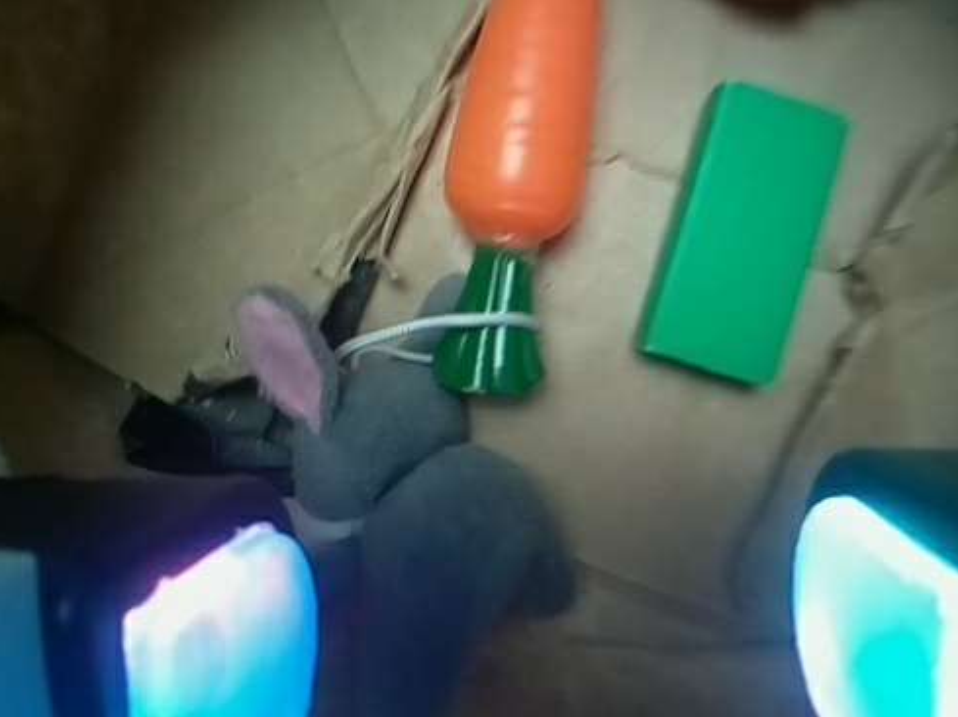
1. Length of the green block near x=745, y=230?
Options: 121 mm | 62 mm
62 mm
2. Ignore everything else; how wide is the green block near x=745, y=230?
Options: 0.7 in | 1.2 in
1.2 in
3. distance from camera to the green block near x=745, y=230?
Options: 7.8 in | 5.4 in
5.4 in
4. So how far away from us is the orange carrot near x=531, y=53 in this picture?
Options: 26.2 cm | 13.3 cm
13.3 cm
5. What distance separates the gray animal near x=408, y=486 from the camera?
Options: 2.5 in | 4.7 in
4.7 in
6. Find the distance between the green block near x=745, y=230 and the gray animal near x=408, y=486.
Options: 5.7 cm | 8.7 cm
8.7 cm
